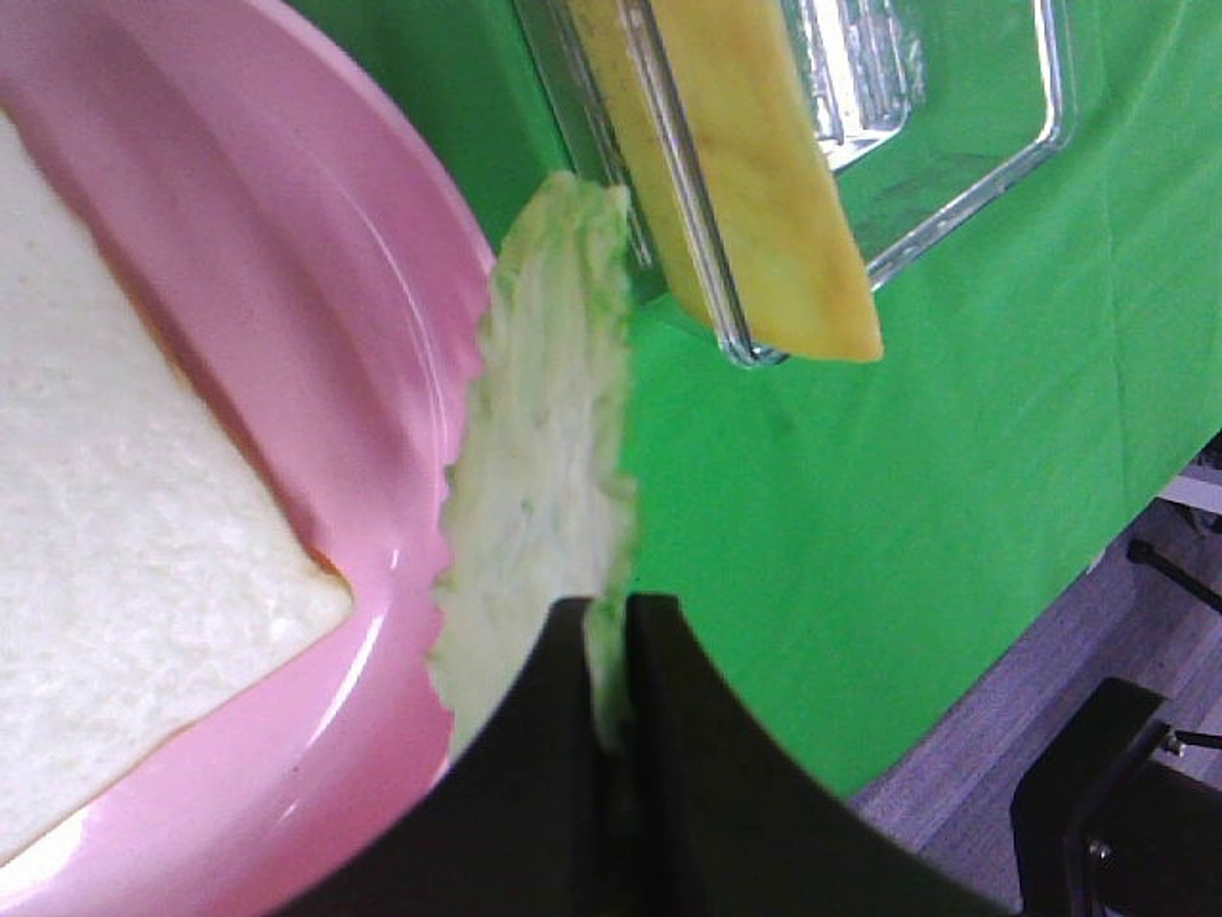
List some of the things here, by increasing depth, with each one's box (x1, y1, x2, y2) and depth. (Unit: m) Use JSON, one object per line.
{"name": "white bread slice", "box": [0, 113, 351, 864], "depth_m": 0.161}
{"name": "pink plate", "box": [0, 0, 491, 917], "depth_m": 0.179}
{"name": "clear plastic container", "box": [517, 0, 1073, 365], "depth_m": 0.284}

